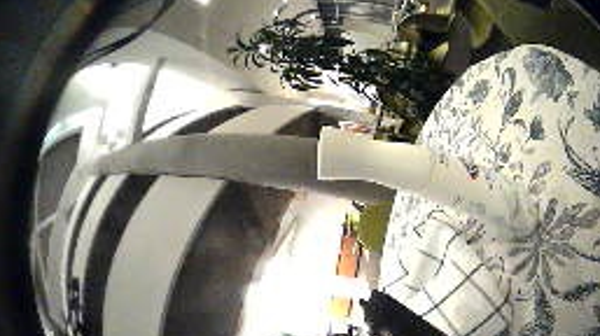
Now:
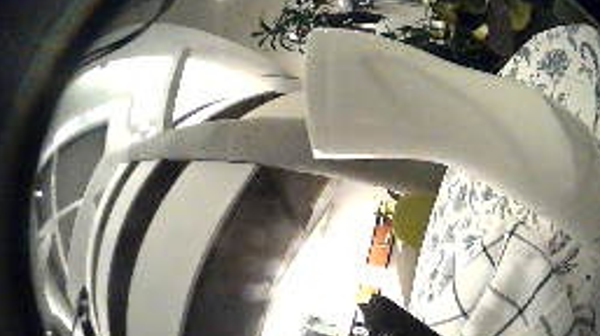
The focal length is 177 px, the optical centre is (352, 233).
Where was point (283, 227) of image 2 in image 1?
[252, 241]
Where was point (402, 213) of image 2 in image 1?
[366, 222]
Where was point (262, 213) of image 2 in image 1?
[231, 229]
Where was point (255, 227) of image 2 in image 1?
[224, 244]
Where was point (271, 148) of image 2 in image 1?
[240, 163]
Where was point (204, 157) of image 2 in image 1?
[172, 172]
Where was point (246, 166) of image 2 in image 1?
[215, 182]
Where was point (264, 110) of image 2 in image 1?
[232, 125]
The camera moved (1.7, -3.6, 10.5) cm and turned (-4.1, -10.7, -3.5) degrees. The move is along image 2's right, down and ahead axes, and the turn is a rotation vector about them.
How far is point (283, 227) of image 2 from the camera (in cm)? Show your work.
Match in image 1: (252, 241)
Lens distortion: too large to triangulate
Estimated depth ≈ 263.4 cm
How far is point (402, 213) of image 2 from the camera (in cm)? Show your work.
Match in image 1: (366, 222)
Lens distortion: small
Without the rotation = (366, 222) rotated by (4.1, 10.7, 3.5) degrees = (401, 211)
Parallax in y = 211 - 213 = -2 px, too small to triangulate
Estimated depth ≈ 139.1 cm
